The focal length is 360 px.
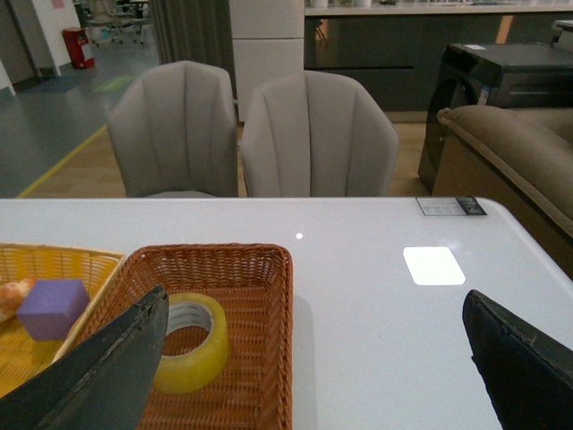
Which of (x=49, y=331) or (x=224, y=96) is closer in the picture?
(x=49, y=331)

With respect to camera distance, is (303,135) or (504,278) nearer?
(504,278)

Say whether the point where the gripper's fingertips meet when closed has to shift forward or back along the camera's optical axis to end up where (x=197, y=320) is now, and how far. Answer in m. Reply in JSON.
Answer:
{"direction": "forward", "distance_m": 0.379}

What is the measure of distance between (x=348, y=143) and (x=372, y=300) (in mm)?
603

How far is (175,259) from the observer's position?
0.548 metres

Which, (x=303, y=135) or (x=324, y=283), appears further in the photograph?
(x=303, y=135)

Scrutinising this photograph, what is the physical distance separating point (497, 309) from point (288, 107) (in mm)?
974

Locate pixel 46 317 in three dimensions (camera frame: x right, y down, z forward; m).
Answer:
(-0.312, 0.127, 0.458)

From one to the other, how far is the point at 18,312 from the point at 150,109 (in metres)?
0.891

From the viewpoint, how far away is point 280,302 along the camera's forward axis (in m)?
0.461

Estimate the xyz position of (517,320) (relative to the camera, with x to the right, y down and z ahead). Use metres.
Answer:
(0.055, 0.024, 0.084)

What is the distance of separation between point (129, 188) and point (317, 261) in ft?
3.108

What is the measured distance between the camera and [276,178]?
1042 mm

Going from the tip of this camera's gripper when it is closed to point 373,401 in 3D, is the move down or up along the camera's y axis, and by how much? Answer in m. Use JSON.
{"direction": "down", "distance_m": 0.195}

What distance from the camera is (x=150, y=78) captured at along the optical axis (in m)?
1.153

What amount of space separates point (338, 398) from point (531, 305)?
36.1 centimetres

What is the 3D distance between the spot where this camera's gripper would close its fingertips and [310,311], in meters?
0.449

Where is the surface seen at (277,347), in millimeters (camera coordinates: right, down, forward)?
(-10, 149, 416)

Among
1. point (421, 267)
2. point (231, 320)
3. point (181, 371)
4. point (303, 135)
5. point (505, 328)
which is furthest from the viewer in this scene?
point (303, 135)

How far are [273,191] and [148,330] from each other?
37.89 inches

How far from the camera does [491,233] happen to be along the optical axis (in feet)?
2.378

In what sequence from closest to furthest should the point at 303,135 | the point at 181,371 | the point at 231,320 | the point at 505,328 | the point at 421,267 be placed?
the point at 505,328, the point at 181,371, the point at 231,320, the point at 421,267, the point at 303,135

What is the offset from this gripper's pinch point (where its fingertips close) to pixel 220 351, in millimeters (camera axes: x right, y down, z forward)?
(-87, 135, 323)

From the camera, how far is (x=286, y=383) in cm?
36.1

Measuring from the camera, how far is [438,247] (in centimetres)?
68.5

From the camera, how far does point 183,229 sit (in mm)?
726

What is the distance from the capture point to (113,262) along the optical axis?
55.6 cm
